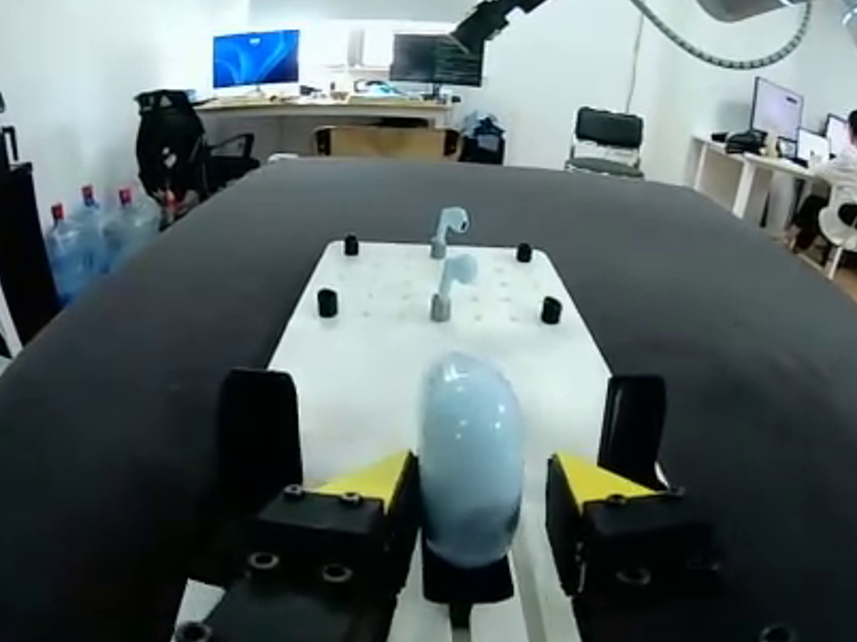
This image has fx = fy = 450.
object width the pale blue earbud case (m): 0.024
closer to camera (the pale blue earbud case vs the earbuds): pale blue earbud case
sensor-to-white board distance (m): 0.230
